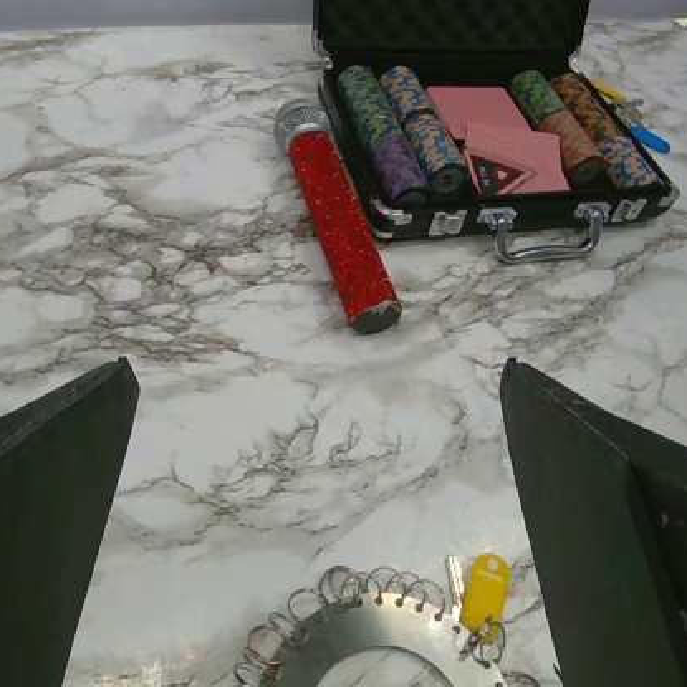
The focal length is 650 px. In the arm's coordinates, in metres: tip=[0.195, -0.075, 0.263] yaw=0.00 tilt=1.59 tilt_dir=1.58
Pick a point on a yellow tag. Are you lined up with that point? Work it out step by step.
Yellow tag: at (489, 580)
Going straight down, the gripper lands at: (248, 641)
Gap right in the image ≈ 0.132 m
Gap up in the image ≈ 0.035 m
Image right, in the arm's axes = (cos(yaw), sin(yaw)) = (cos(0.00), sin(0.00)) = (1.000, 0.000)
Image up, in the arm's axes = (-sin(yaw), cos(yaw)) = (0.000, 1.000)
Move = gap right × image right + gap up × image up = 0.132 × (1.000, 0.000) + 0.035 × (0.000, 1.000) = (0.132, 0.035) m
Target = tip + move = (0.195, -0.075) + (0.132, 0.035) = (0.327, -0.040) m
Distance to move = √(0.132² + 0.035²) = 0.137 m
Lined up (within 0.02 m)? 0.137 ≥ 0.02, so no
